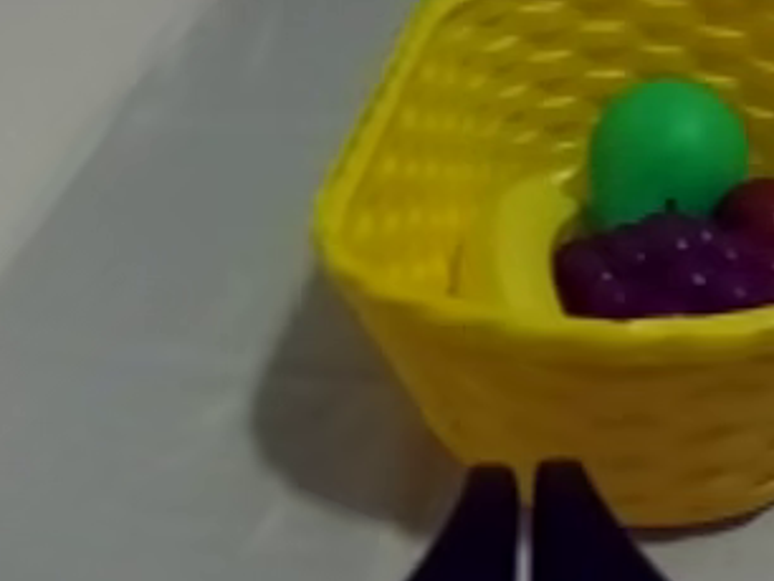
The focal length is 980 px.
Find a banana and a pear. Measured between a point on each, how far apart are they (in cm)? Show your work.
Banana: at (517, 241), depth: about 41.1 cm
Pear: at (671, 152), depth: about 37.5 cm
Difference across the image: about 6.8 cm
Depth difference = 41.1 - 37.5 = 3.6 cm
Distance = sqrt(difference across the image^2 + depth difference^2) = sqrt(6.8^2 + 3.6^2) = 7.7 cm
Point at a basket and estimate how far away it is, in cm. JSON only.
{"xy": [661, 423], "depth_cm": 26.1}
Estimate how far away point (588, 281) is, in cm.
33.7
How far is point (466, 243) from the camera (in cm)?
40.0
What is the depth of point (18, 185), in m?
0.48
